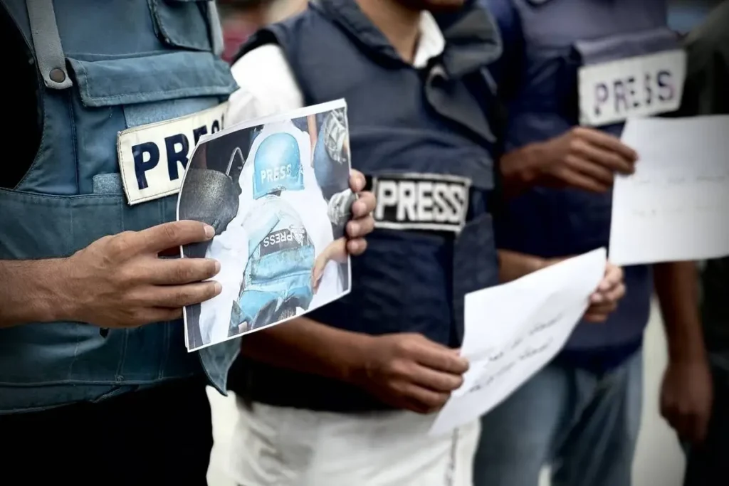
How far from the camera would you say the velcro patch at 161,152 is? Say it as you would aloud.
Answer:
Four feet.
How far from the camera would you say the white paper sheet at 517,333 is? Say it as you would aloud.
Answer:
Five feet.
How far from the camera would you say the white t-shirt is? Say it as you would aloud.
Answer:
Four feet.
